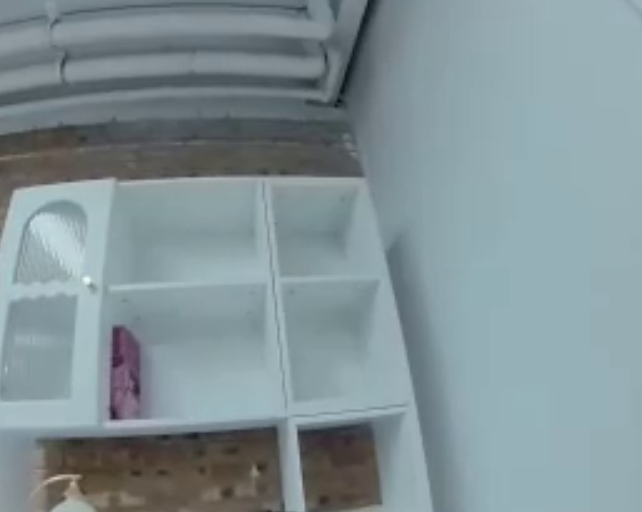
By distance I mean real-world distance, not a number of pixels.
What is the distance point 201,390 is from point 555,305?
2.918 ft

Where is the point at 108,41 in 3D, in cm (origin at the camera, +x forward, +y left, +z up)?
(119.2, 72.9, 80.7)

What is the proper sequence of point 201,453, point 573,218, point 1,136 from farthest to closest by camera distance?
point 1,136
point 201,453
point 573,218

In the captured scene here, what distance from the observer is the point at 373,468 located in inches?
40.77

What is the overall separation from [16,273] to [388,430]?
104.2cm

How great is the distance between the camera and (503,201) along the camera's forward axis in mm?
829

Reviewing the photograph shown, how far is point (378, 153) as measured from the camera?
150.6cm

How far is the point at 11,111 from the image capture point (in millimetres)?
1266

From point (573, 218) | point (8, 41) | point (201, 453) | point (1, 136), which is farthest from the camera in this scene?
point (1, 136)

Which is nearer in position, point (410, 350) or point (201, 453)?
point (201, 453)

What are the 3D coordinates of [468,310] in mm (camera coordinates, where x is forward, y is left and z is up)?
(940, -379, -131)

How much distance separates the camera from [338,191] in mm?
1141

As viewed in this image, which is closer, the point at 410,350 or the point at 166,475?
the point at 166,475

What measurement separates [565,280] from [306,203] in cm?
74.4

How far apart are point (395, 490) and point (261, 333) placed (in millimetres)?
582

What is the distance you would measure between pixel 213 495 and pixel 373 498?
1.585ft

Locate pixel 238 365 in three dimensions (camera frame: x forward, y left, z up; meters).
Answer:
(1.032, 0.236, -0.313)

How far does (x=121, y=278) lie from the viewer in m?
0.964

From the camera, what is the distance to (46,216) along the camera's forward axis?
0.877 meters

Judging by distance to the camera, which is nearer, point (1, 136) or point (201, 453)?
point (201, 453)

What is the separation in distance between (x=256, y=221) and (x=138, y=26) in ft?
2.732

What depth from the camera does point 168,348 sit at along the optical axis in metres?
1.011

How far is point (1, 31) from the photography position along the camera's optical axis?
1.303m
